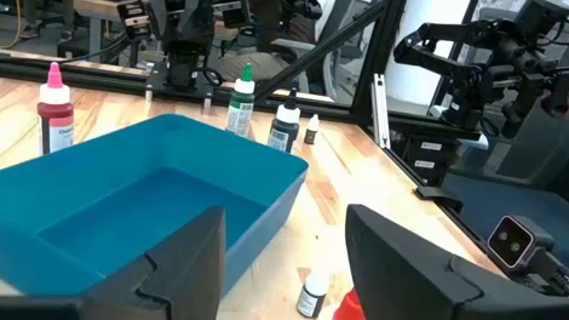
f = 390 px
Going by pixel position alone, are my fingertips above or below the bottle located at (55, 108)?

In the shot, the fingertips are below the bottle located at (55, 108).

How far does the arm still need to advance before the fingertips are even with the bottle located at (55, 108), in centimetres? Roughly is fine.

Counting only the direction the gripper points, the bottle located at (55, 108) is ahead of the jaw tips by 27 cm.

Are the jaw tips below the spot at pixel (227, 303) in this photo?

No.

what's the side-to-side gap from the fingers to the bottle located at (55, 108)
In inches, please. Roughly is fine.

The side-to-side move that centers the gripper on the bottle located at (55, 108) is 8 in to the left.

